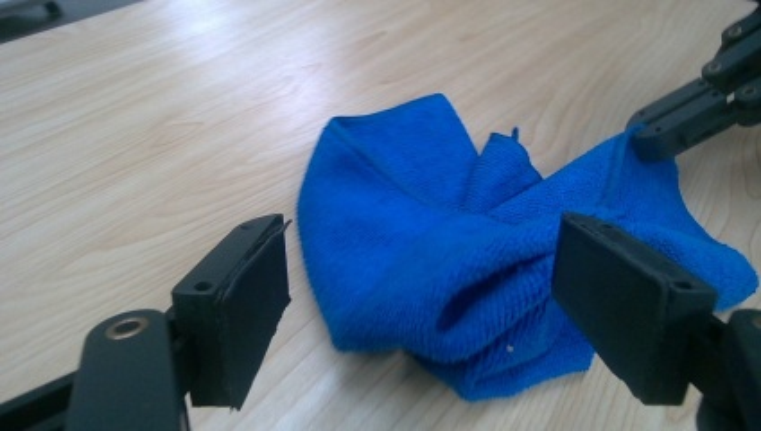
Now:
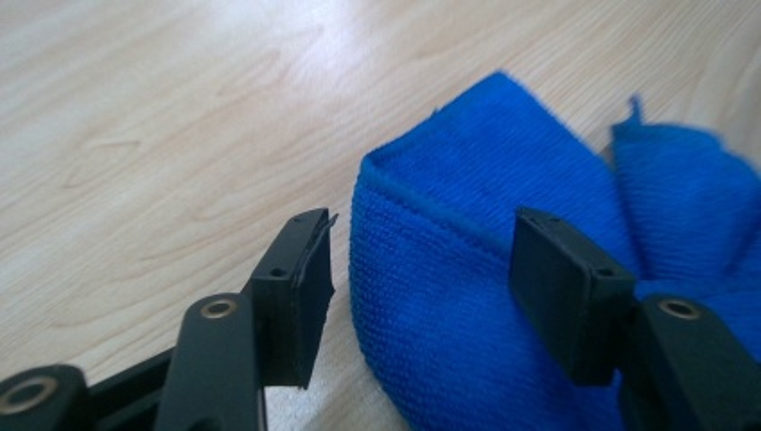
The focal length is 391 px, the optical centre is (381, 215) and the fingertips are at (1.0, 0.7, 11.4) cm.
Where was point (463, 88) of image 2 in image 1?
[411, 99]
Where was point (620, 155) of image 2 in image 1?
[485, 148]
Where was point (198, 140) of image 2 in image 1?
[240, 124]
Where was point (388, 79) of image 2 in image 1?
[363, 95]
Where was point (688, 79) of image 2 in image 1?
[543, 102]
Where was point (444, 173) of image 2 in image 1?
[386, 140]
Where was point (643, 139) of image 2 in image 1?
[497, 141]
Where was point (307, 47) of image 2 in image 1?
[311, 74]
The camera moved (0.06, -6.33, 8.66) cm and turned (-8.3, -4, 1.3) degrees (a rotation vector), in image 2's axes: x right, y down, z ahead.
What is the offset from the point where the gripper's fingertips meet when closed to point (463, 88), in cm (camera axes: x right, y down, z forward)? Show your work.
Same point in image 1: (411, 99)
Lens distortion: small
With the camera's turn undone = (411, 99) rotated by (8.3, 4, -1.3) degrees = (438, 32)
Shift in y = 32 − 88 = -56 px
Pixels from centre = 32 − 215 = -183 px
Depth = (focal length × move down − pixels from centre × move ahead) ÷ shift = (391 × (-6.33) − (-183) × 8.66) ÷ (-56) = (-2475.03 − (-1584.78)) ÷ (-56) = -890.25 ÷ (-56) = 15.9 cm
Right of the camera = (x − centre x) × depth ÷ focal length = (463 − 381) × 15.9 ÷ 391 = 3.3 cm
Down from the camera = (y − centre y) × depth ÷ focal length = (88 − 215) × 15.9 ÷ 391 = -5.2 cm
Offset = (right, down, depth) − fingertips = (3.3, -5.2, 15.9) − (1.0, 0.7, 11.4) = (2.3, -5.9, 4.5) cm
If I closed now, would that point be between the fingertips? no
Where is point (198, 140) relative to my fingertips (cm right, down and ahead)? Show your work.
Same point in image 1: (240, 124)
Lens distortion: small
With the camera's turn undone = (240, 124) rotated by (8.3, 4, -1.3) degrees = (262, 68)
Shift in y = 68 − 140 = -72 px
Pixels from centre = 68 − 215 = -147 px
Depth = (focal length × move down − pixels from centre × move ahead) ÷ shift = (391 × (-6.33) − (-147) × 8.66) ÷ (-72) = (-2475.03 − (-1273.02)) ÷ (-72) = -1202.01 ÷ (-72) = 16.7 cm
Right of the camera = (x − centre x) × depth ÷ focal length = (198 − 381) × 16.7 ÷ 391 = -7.8 cm
Down from the camera = (y − centre y) × depth ÷ focal length = (140 − 215) × 16.7 ÷ 391 = -3.2 cm
Offset = (right, down, depth) − fingertips = (-7.8, -3.2, 16.7) − (1.0, 0.7, 11.4) = (-8.8, -3.9, 5.3) cm
If I closed now, would that point be between the fingertips? no
